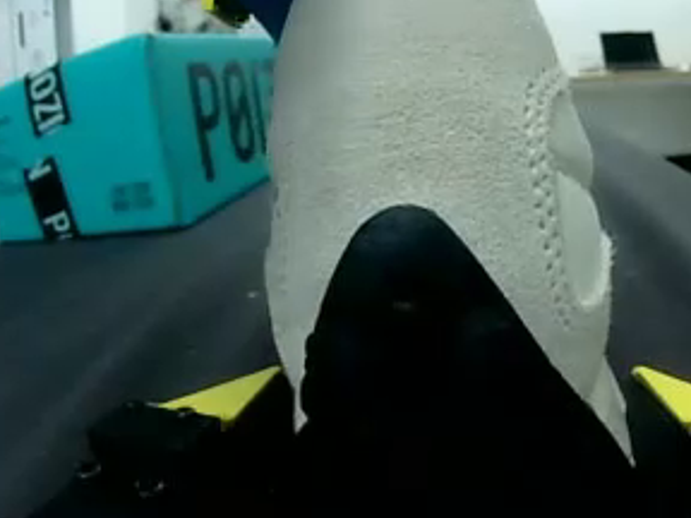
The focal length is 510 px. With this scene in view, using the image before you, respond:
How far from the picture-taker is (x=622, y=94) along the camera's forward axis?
2.73 m

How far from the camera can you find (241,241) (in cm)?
34.8

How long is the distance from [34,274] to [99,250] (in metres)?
0.06

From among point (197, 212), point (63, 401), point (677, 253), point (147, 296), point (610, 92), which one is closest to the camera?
point (63, 401)

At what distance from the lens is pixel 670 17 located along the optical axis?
2434mm

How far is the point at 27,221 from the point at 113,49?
21.3cm

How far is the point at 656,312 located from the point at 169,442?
170 mm

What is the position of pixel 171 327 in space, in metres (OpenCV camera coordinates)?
(-0.083, 0.033, 0.230)

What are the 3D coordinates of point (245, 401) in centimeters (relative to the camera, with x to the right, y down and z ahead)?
(-2.0, 2.8, 9.6)

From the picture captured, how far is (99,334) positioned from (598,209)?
294 millimetres

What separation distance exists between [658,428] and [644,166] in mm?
353

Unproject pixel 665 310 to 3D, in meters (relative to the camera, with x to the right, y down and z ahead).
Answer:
(0.119, 0.023, 0.164)

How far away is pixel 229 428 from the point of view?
0.09 metres

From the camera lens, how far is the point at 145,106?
364mm

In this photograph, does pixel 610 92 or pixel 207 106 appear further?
pixel 610 92

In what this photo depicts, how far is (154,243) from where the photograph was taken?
37.8 cm

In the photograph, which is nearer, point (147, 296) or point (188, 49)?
point (147, 296)

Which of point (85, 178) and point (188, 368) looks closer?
point (188, 368)

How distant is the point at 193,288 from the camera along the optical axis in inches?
10.84

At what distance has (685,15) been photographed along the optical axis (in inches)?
94.42

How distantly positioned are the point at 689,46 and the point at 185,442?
350.1cm

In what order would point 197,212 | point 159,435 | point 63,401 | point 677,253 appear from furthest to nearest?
point 197,212 > point 677,253 > point 63,401 > point 159,435

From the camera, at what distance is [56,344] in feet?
0.75
